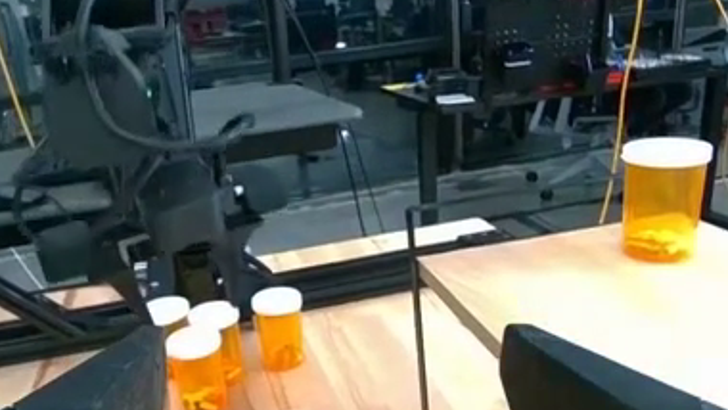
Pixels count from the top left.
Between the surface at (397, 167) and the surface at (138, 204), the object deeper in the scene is the surface at (397, 167).
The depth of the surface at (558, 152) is 3.74 meters.
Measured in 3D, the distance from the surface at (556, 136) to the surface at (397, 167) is 0.91 meters.
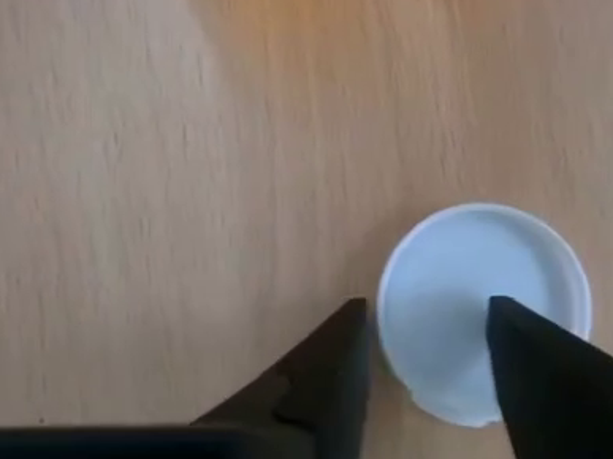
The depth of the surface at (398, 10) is 0.11 meters.
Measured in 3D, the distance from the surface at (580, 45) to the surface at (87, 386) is 0.12 meters.
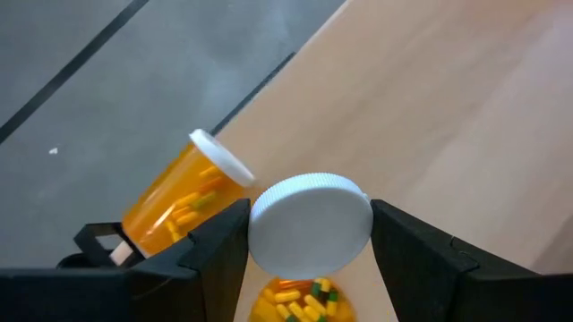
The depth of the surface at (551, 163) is 0.17 meters.
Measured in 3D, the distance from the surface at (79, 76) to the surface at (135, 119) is 0.41 meters.
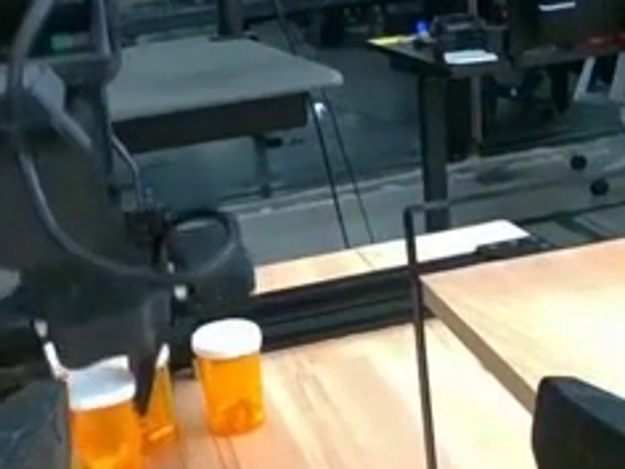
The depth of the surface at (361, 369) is 0.63 meters.
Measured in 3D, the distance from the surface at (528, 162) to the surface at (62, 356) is 3.49 meters.
